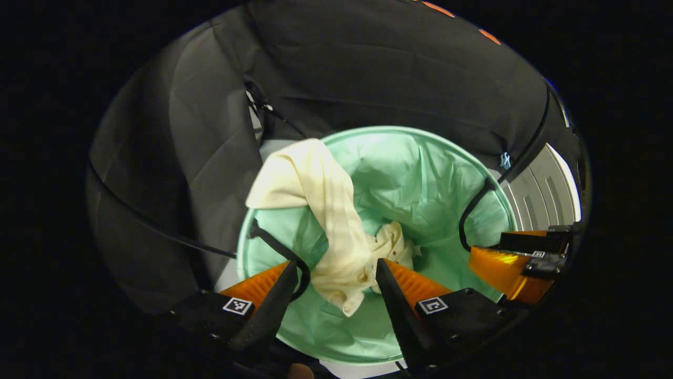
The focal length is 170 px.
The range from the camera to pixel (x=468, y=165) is 21.4 cm.
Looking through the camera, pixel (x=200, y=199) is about 51.3 cm away.
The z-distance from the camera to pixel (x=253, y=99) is 62.8 cm.
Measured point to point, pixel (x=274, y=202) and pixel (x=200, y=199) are 56.1 cm apart.
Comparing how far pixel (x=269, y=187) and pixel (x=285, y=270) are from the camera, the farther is pixel (x=269, y=187).
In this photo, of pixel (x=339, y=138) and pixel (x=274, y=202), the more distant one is pixel (x=339, y=138).
